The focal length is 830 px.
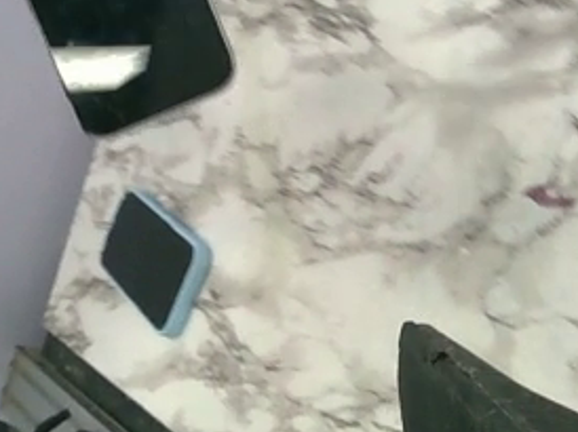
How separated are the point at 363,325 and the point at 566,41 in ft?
0.581

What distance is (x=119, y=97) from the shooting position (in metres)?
0.341

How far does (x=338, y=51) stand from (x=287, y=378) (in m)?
0.209

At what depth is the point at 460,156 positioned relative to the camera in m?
0.433

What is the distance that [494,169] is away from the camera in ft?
1.363

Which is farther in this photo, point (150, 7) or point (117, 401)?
point (117, 401)

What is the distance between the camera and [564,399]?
1.164 feet

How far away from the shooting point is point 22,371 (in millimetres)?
806

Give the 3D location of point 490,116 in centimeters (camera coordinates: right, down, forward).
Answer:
(10.0, -4.9, 42.5)

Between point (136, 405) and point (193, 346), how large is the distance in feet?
0.271

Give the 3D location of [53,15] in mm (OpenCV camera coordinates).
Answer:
(-97, -82, 334)

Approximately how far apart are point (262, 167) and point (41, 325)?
39.0 cm

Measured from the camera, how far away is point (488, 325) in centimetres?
39.4

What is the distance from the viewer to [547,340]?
368 millimetres

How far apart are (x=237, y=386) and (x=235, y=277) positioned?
0.249 ft

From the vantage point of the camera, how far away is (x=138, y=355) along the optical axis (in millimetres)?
637

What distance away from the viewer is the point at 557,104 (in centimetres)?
39.5

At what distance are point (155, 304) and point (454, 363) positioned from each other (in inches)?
19.99

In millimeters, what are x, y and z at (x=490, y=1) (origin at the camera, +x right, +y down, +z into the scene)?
(105, -113, 446)

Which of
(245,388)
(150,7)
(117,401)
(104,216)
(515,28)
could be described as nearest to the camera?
(150,7)

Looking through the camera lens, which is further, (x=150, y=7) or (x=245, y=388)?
(x=245, y=388)

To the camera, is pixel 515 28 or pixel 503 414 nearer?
pixel 503 414

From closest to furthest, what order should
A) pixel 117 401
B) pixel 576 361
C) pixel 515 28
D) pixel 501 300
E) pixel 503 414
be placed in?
pixel 503 414, pixel 576 361, pixel 501 300, pixel 515 28, pixel 117 401
